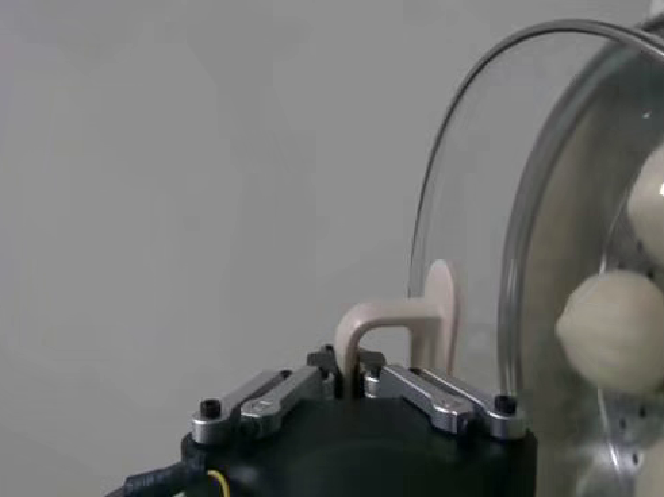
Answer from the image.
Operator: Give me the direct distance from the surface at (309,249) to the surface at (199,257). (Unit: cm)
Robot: 13.1
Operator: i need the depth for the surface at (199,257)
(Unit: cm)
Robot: 52.7
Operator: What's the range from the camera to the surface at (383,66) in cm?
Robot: 50.5
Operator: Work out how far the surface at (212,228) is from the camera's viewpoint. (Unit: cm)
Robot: 52.5
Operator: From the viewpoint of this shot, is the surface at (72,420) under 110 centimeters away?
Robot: Yes
